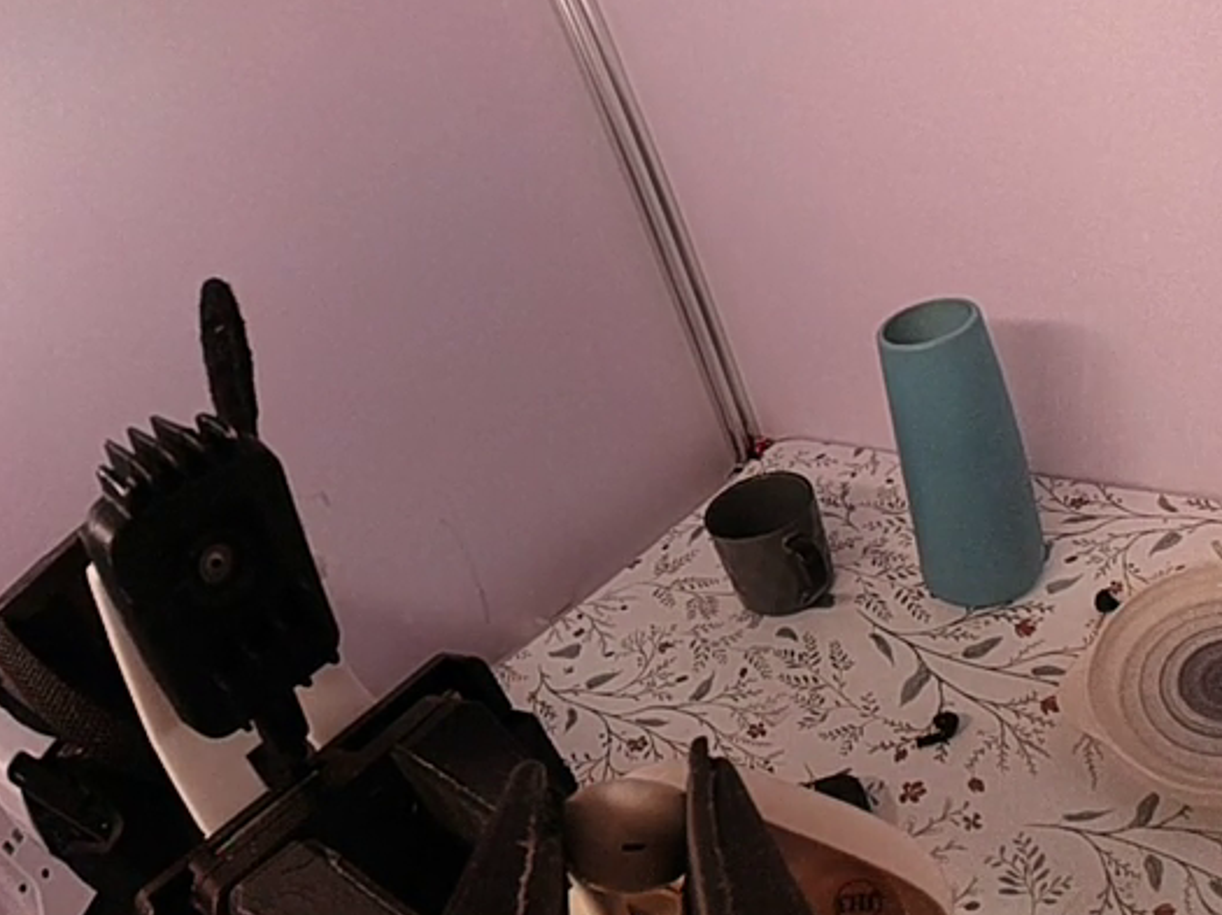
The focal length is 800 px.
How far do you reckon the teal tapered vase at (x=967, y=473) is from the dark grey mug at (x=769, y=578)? 182 millimetres
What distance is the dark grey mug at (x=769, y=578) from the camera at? 594 millimetres
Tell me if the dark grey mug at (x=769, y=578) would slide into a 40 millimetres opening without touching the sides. no
